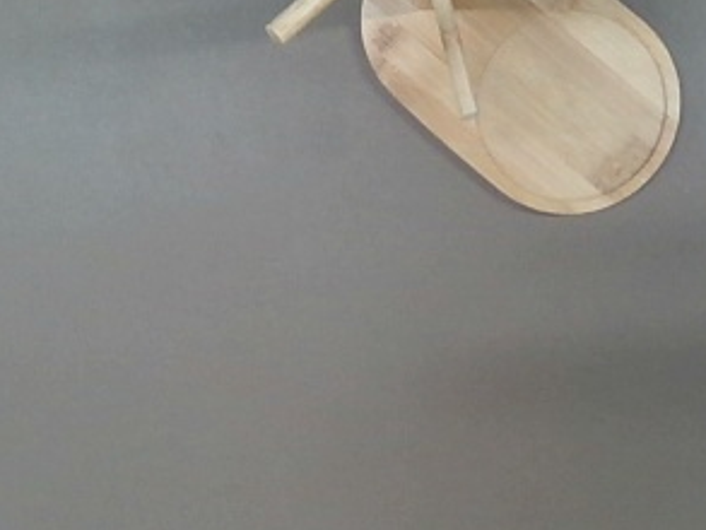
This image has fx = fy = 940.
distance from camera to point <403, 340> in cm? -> 62.2
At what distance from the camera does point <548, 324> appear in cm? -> 61.8
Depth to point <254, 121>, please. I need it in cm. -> 61.1
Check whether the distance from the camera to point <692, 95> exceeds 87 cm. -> no
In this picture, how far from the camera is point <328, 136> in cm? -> 61.1
